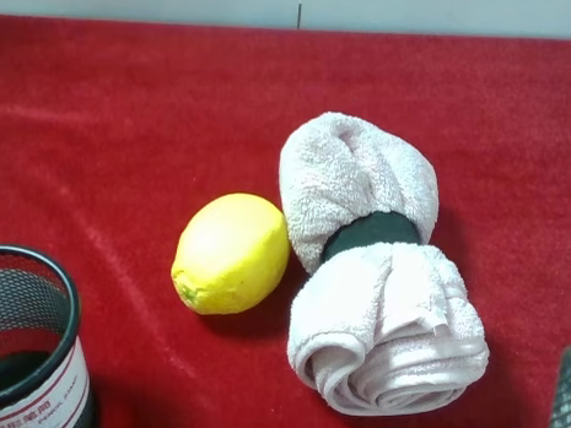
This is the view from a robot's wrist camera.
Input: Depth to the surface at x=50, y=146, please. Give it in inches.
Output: 21.4
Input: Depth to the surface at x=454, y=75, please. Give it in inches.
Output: 24.8
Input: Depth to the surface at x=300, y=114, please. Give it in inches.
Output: 23.1
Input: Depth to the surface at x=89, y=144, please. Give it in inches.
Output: 21.5
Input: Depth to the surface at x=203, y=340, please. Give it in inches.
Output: 17.3
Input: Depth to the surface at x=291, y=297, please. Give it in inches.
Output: 18.3
